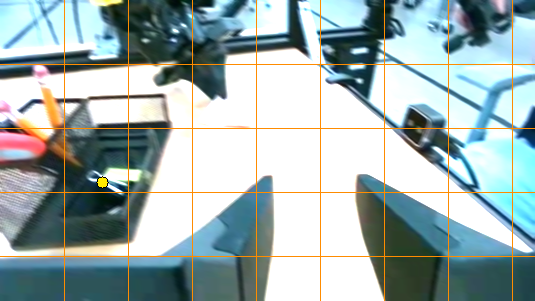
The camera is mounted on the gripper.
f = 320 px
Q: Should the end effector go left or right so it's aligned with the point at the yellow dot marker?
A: Left
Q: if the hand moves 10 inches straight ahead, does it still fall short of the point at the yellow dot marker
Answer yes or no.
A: No
